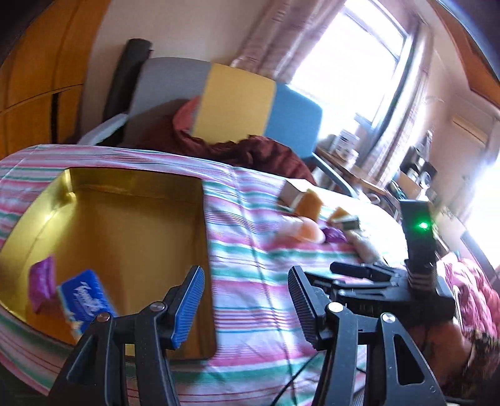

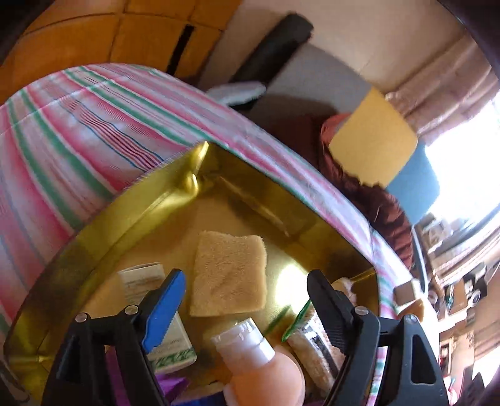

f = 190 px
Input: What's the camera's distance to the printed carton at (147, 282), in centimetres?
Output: 10.5 cm
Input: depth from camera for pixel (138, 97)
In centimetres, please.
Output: 25.6 cm
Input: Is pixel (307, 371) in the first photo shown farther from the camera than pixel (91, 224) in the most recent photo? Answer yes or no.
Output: yes
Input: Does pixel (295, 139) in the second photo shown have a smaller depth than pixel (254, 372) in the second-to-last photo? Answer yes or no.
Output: no
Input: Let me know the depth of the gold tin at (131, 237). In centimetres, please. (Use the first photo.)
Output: 23.4 cm
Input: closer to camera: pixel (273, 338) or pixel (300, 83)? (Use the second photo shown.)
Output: pixel (273, 338)
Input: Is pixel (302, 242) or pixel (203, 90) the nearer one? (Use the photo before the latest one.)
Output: pixel (302, 242)
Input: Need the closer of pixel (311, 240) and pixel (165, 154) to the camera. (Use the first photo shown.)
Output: pixel (311, 240)
